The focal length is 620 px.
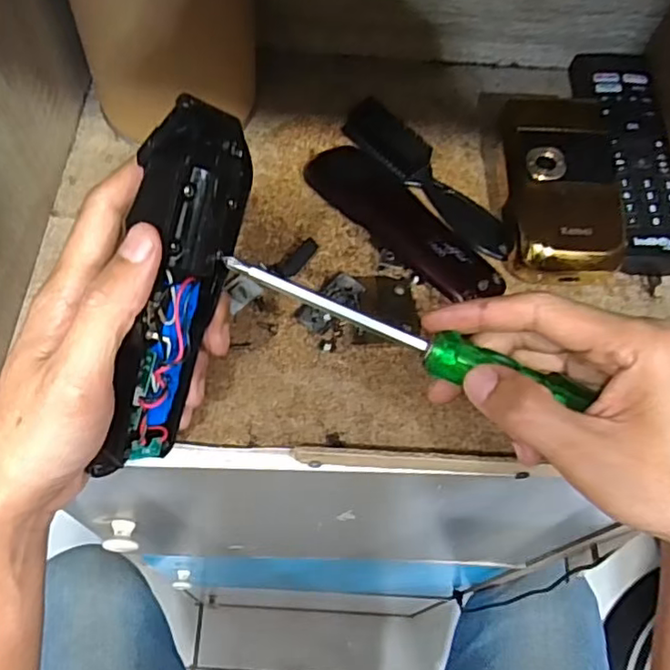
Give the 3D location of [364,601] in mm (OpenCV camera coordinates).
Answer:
(49, 442, 1002)

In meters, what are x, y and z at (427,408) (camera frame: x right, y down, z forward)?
(0.048, 0.039, 0.324)

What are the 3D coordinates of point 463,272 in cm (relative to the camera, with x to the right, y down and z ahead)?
(7.1, -3.4, 34.7)

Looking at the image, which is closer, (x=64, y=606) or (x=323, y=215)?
(x=323, y=215)

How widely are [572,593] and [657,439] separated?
0.497 meters

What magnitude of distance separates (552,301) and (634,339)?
0.114ft

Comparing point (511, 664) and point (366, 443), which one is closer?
point (366, 443)

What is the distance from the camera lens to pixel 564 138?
36.4cm

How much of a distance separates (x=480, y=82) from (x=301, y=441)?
0.962 feet

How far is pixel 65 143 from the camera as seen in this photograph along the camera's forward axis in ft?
1.264

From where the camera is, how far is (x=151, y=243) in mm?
237

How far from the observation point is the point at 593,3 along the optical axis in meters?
0.418

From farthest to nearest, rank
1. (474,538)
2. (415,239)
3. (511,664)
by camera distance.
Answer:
(474,538) → (511,664) → (415,239)

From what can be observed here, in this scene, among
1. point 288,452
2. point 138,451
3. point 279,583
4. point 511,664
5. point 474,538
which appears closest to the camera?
point 138,451

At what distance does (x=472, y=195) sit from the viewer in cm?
39.8

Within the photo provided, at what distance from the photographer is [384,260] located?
0.361m

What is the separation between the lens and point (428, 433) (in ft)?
1.040

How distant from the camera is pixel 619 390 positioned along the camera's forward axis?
24.9cm

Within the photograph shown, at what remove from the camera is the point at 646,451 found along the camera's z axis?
242 mm

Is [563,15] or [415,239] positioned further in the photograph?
[563,15]

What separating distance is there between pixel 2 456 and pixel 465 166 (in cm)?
31.8

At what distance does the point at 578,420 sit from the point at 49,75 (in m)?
0.336

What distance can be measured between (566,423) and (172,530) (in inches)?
20.97
